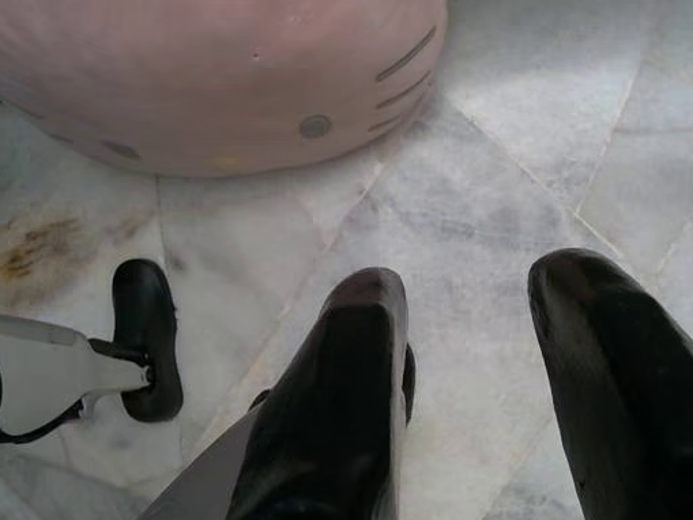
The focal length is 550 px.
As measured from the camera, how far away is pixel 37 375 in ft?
1.387

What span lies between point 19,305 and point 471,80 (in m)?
0.602

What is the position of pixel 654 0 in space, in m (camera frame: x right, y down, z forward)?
(0.332, -0.280, 0.565)

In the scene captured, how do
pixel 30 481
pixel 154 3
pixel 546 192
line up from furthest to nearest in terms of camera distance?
pixel 30 481 > pixel 546 192 > pixel 154 3

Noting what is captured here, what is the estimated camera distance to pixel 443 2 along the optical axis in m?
0.470

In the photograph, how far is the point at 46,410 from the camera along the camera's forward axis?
1.419ft

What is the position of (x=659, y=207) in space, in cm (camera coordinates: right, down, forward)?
(33.8, -5.7, 56.9)

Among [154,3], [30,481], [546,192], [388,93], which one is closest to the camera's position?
[154,3]

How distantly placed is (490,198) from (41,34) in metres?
0.435

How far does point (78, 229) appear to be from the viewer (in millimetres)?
677

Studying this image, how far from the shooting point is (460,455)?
0.606 m

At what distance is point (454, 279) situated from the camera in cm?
60.6

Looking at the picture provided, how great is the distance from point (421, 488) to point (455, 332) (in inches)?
7.12

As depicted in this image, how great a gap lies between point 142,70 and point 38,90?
9.3 centimetres

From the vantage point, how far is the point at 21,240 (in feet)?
2.261

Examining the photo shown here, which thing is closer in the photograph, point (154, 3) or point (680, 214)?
point (154, 3)

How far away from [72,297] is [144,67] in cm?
38.2

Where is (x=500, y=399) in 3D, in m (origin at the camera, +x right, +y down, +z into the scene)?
(0.171, 0.154, 0.597)

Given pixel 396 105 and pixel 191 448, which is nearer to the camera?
pixel 396 105

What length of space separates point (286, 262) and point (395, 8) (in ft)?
1.034

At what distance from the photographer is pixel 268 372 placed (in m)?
0.647

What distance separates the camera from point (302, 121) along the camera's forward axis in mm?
490

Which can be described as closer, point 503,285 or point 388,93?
point 388,93
